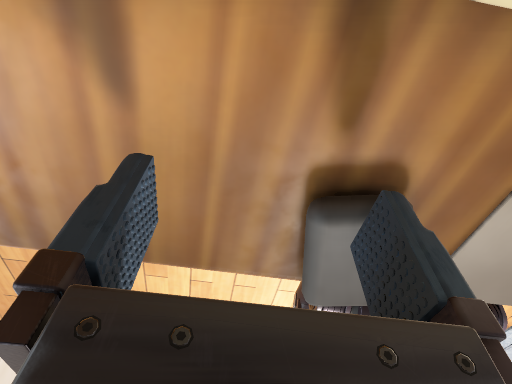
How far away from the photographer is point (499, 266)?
208 millimetres

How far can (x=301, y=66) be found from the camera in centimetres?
12.7

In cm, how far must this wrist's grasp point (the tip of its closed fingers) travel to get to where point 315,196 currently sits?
5.3

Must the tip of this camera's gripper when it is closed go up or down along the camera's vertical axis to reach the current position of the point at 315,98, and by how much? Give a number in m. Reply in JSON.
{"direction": "up", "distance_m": 0.050}

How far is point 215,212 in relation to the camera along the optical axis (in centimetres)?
18.3

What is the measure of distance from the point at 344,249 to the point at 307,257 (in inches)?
0.98

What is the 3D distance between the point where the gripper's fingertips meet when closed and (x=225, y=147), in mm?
42

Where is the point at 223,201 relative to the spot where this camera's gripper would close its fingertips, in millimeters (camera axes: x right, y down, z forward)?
(-23, 0, 46)

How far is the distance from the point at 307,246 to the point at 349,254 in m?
0.025

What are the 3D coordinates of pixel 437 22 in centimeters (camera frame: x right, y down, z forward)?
(7.2, -6.7, 11.5)

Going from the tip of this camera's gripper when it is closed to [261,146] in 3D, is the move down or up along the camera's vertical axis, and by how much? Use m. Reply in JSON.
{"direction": "up", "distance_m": 0.030}

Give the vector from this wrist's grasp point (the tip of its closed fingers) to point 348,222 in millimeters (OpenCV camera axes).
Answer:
(47, 10, 26)

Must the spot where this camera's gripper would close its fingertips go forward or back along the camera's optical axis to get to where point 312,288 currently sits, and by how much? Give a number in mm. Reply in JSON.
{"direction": "forward", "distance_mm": 67}

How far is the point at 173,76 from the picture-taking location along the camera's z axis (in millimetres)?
131

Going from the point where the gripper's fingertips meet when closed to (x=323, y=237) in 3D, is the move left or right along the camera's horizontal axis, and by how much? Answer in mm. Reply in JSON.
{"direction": "right", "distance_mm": 35}

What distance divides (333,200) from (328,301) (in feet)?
0.283

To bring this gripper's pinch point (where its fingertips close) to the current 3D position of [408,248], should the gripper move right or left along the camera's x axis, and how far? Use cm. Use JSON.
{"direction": "right", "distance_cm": 4.9}

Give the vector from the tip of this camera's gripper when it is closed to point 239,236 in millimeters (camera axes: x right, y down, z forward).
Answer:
(-15, 24, 66)

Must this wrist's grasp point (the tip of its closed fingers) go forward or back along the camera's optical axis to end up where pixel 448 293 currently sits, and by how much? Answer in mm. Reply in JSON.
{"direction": "back", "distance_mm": 46}

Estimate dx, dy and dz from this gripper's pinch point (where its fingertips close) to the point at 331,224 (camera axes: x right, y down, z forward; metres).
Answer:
(0.038, 0.011, 0.027)
